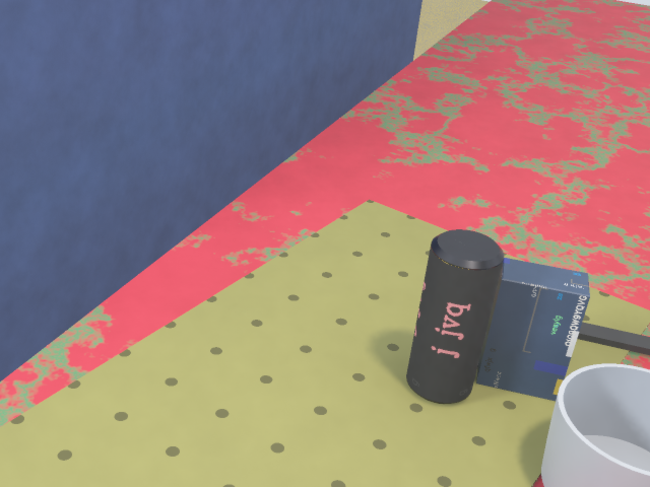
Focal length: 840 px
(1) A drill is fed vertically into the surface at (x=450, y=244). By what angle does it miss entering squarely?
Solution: 0 deg
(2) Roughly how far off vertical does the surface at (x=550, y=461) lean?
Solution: 4 deg
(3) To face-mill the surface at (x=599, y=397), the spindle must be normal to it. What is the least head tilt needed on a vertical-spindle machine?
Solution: 87 deg
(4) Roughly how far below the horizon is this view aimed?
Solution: 31 deg
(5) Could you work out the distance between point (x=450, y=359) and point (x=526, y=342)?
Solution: 6.7 centimetres
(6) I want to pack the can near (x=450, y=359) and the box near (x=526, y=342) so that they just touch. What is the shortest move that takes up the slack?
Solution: 0.6 centimetres
